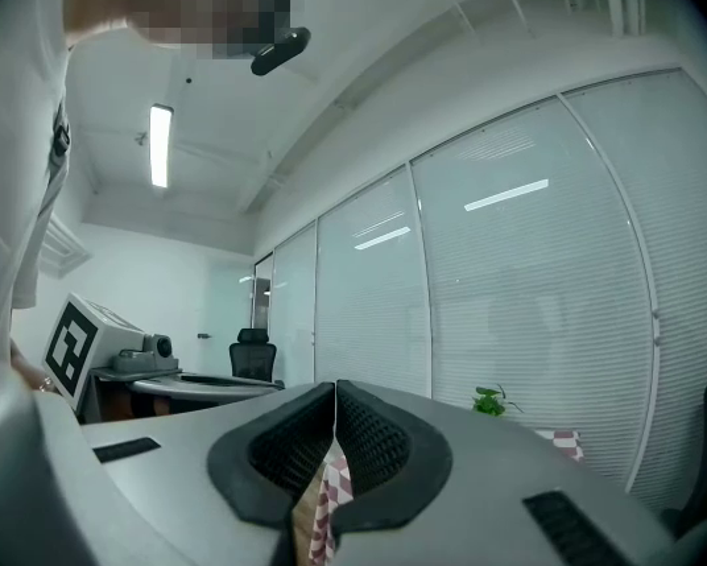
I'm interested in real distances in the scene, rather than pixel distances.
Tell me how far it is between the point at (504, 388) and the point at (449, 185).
About 1.14m, straight-line.
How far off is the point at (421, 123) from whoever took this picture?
That's 1.24m.
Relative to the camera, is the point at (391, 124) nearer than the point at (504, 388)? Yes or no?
no
